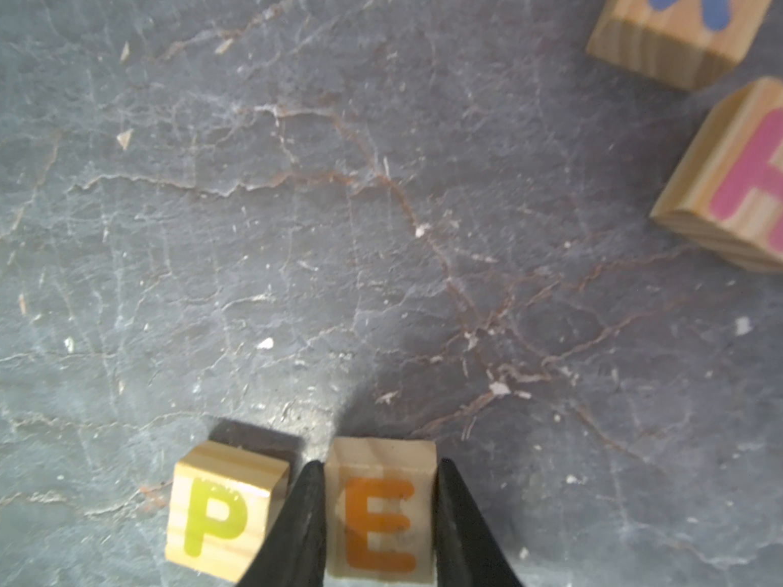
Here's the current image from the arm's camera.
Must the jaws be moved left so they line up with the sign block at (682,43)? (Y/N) N
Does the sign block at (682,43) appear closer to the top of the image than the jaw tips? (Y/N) Y
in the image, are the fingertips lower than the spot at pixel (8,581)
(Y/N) N
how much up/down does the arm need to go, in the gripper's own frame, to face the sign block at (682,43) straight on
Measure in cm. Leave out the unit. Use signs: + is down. -10.1
